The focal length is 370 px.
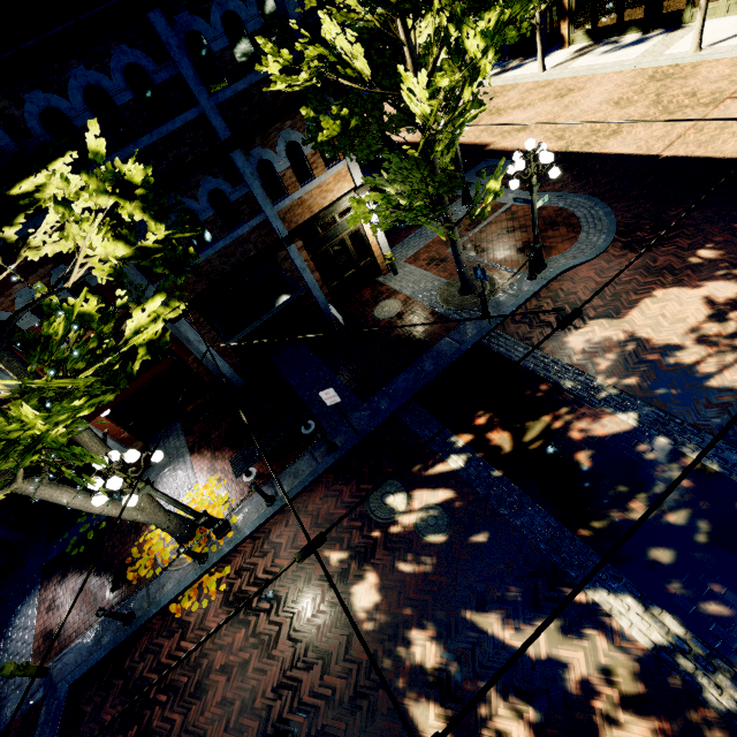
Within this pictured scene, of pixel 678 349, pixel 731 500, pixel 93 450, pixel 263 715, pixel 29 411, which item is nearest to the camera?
pixel 29 411

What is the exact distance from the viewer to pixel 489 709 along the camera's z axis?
216 inches

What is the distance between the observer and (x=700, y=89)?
14.8 meters

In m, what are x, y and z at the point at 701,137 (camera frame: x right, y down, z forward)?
(11.49, -7.95, 12.70)

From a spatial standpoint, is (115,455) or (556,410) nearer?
(115,455)

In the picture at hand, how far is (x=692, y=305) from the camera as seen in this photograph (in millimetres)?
8602

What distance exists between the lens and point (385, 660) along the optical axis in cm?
636

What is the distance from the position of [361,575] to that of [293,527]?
6.86ft

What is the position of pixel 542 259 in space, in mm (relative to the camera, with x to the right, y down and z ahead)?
(5145, -3209, 10867)

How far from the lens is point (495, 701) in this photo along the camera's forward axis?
18.1 feet

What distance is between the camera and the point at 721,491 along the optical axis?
6.16 m

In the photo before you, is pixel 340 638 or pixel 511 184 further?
pixel 511 184

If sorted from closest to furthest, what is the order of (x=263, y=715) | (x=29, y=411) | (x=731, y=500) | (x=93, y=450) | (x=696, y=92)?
1. (x=29, y=411)
2. (x=731, y=500)
3. (x=263, y=715)
4. (x=93, y=450)
5. (x=696, y=92)

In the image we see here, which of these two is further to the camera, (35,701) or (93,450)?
(35,701)

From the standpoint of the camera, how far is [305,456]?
9750 millimetres

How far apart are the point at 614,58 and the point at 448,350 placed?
2171cm

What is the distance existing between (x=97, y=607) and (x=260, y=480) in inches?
191

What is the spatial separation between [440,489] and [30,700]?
400 inches

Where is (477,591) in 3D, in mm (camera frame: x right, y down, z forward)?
(1924, 3940, 6516)

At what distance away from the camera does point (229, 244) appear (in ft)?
35.3

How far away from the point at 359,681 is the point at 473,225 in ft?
46.1

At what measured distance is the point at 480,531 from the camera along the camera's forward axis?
23.4 ft

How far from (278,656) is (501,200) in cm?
1585
